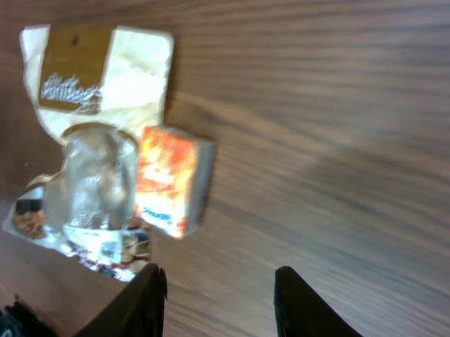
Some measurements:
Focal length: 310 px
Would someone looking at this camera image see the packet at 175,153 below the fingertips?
No.
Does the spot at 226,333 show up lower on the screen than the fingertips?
Yes.
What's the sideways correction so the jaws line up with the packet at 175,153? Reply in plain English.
Just about 3.6 cm to the left.
